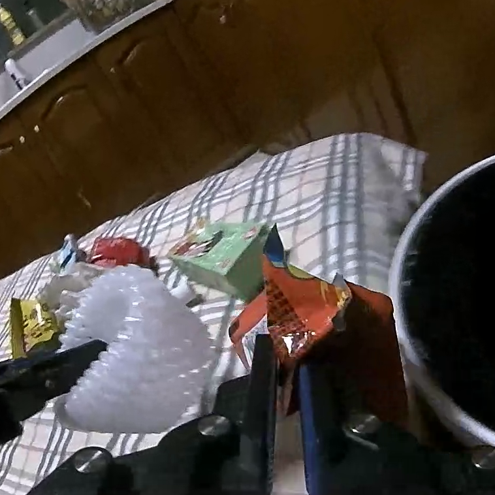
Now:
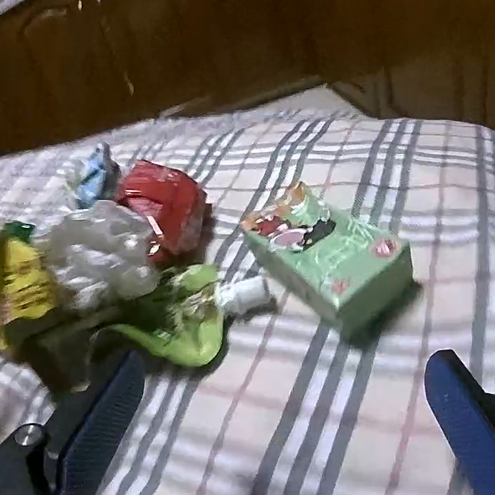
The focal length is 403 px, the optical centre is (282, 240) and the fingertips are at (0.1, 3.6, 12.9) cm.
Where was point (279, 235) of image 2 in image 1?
[190, 251]
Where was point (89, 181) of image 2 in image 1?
[66, 263]
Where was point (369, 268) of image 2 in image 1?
[241, 248]
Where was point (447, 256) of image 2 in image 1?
[303, 227]
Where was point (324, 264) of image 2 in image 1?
[217, 256]
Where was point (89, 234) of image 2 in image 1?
[71, 283]
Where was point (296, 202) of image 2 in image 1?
[199, 229]
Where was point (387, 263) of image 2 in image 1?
[251, 240]
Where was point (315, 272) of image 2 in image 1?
[211, 262]
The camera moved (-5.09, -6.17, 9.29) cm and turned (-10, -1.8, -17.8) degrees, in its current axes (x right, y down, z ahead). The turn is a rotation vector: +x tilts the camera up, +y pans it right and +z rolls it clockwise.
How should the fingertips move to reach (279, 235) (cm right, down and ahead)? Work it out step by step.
Same point in image 1: (190, 251)
Lens distortion: small
With the camera's turn undone = (190, 251) rotated by (10, 1.8, 17.8) degrees = (214, 154)
Disparity in y = 154 - 235 = -81 px
Pixels from centre = 154 - 240 = -86 px
Depth = (focal length * move down - pixels from centre * move ahead) / disparity = (403 * (-6.17) - (-86) * 9.29) / (-81) = (-2486.51 - (-798.94)) / (-81) = -1687.57 / (-81) = 20.8 cm
Right of the camera = (x - centre x) * depth / focal length = (279 - 282) * 20.8 / 403 = -0.2 cm
Down from the camera = (y - centre y) * depth / focal length = (235 - 240) * 20.8 / 403 = -0.3 cm
From the fingertips = (right, down, depth) - fingertips = (-0.2, -0.3, 20.8) - (0.1, 3.6, 12.9) = (-0.3, -3.9, 7.9) cm
Would closing now pinch that exact spot? no
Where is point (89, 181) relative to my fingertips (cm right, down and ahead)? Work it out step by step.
Same point in image 1: (66, 263)
Lens distortion: noticeable, but triangulation still works here
With the camera's turn undone = (66, 263) rotated by (10, 1.8, 17.8) degrees = (92, 128)
Disparity in y = 128 - 181 = -53 px
Pixels from centre = 128 - 240 = -112 px
Depth = (focal length * move down - pixels from centre * move ahead) / disparity = (403 * (-6.17) - (-112) * 9.29) / (-53) = (-2486.51 - (-1040.48)) / (-53) = -1446.03 / (-53) = 27.3 cm
Right of the camera ≈ -14.3 cm
Down from the camera ≈ -4.4 cm
From the fingertips = (right, down, depth) - fingertips = (-14.3, -4.4, 27.3) - (0.1, 3.6, 12.9) = (-14.4, -8.0, 14.4) cm
Would closing now pinch that exact spot? no
